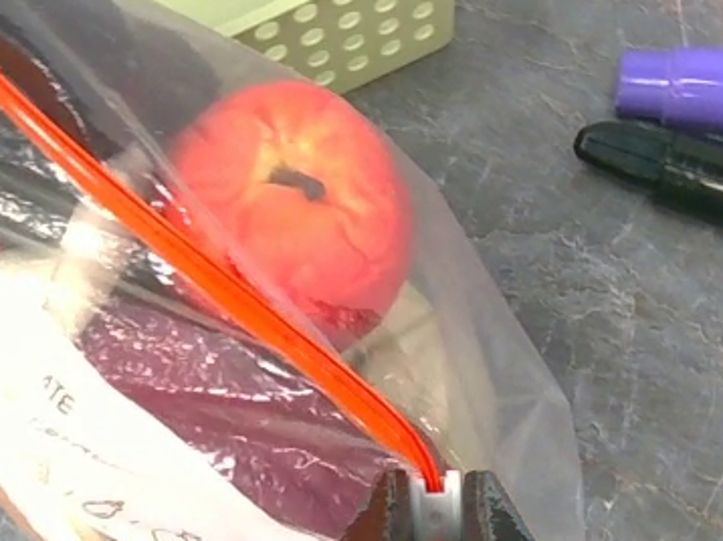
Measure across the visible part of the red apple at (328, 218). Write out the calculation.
Real size: about 5.5 cm
Opposite edges: (210, 110), (400, 285)
Apparent size = sqrt((400 - 210)^2 + (285 - 110)^2) = 258 px
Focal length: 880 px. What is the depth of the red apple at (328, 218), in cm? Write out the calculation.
Depth = focal length * real size / apparent size = 880 * 5.5 / 258 = 18.8 cm
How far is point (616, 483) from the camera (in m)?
0.340
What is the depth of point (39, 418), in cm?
17.4
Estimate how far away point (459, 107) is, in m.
0.369
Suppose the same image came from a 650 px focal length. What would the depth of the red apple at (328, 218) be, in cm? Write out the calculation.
Depth = focal length * real size / apparent size = 650 * 5.5 / 258 = 13.9 cm
